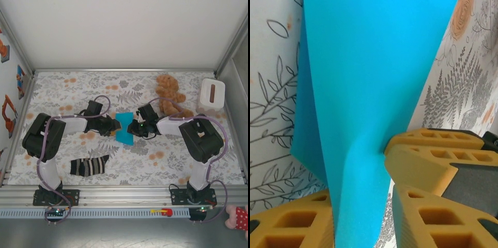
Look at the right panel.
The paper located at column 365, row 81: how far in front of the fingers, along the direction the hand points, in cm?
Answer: Approx. 2.7cm.
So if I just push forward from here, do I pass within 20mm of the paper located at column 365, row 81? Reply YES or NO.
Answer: NO.
